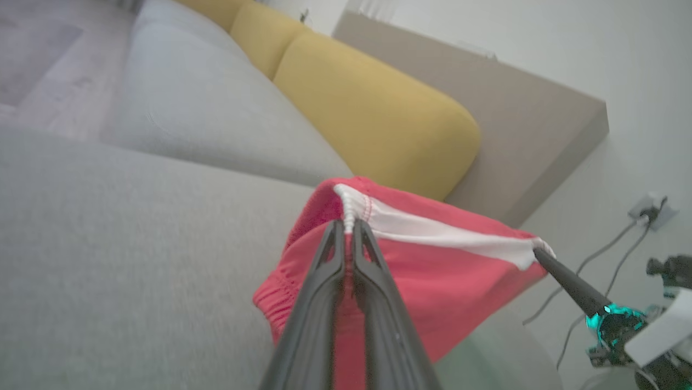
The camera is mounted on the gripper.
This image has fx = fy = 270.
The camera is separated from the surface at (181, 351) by 6.2 in.
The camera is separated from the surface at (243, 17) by 84.1 in.
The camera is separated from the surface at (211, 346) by 6.7 in.
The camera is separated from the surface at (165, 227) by 9.0 in.
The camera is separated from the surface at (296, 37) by 57.7 in.
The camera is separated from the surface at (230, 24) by 89.9 in.
